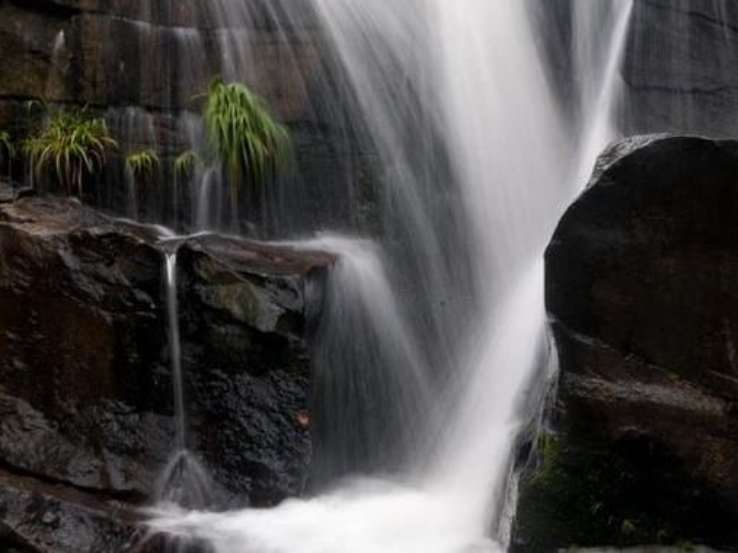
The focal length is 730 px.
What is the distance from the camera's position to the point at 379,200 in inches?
310

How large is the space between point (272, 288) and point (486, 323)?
2354 mm

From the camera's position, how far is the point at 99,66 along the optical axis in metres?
8.01

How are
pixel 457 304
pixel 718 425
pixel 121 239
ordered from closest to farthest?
pixel 718 425 → pixel 121 239 → pixel 457 304

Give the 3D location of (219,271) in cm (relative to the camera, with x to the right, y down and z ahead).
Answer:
(-126, -4, 618)

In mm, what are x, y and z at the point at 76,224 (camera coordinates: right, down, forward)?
(-2532, -448, 6426)

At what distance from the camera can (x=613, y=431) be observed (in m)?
4.35

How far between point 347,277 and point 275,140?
1731mm

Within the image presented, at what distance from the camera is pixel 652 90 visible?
8.66 meters

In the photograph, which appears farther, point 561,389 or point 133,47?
point 133,47

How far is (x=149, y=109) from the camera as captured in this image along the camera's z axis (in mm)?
7943

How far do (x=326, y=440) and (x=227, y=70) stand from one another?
429 cm

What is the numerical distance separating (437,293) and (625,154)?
3208 mm

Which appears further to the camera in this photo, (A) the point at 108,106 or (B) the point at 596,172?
(A) the point at 108,106

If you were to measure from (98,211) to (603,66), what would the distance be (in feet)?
19.9

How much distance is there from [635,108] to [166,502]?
671cm

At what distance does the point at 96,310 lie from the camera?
19.6 feet

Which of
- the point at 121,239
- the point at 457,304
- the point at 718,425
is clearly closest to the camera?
the point at 718,425

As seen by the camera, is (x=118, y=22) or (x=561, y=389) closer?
(x=561, y=389)

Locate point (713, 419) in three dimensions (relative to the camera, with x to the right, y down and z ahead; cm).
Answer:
(203, 85, 418)

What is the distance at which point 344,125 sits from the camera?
8.13 metres

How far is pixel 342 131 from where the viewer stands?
26.6 feet

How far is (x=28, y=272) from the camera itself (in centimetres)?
605
